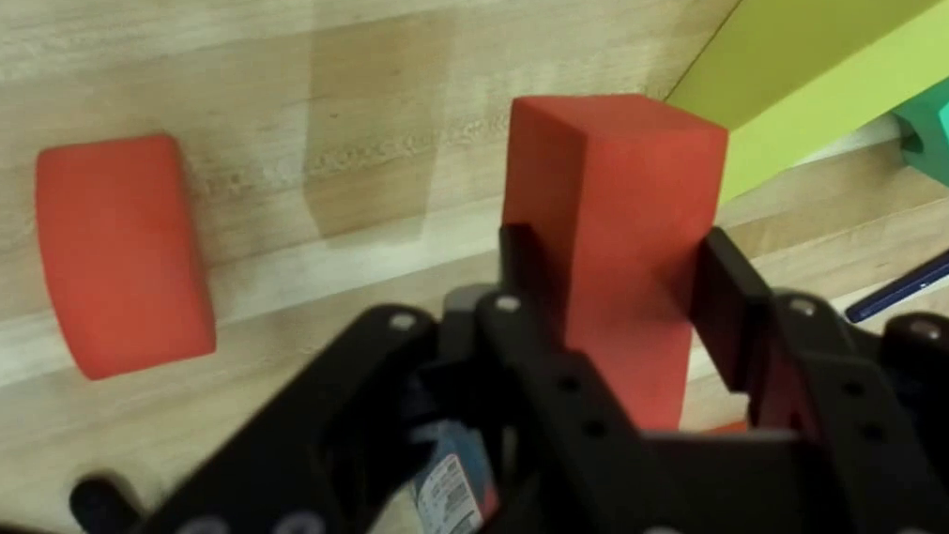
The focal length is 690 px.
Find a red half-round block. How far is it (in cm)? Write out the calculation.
Pixel: (126, 256)
Edge pixels: (98, 142), (143, 369)
Size in the image = sqrt((143 - 98)^2 + (369 - 142)^2) = 231 px
Real size ≈ 7.2 cm
Distance = focal length * real size / size in the image = 690 * 7.2 / 231 = 21.5 cm
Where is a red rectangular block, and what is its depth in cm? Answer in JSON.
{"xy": [625, 209], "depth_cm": 14.5}
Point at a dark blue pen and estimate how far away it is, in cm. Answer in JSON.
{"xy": [940, 267], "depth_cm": 42.6}
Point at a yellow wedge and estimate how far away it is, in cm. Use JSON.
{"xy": [837, 65], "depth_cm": 23.1}
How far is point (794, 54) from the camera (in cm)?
24.5
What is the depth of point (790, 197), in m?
0.35
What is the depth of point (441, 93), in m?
0.24
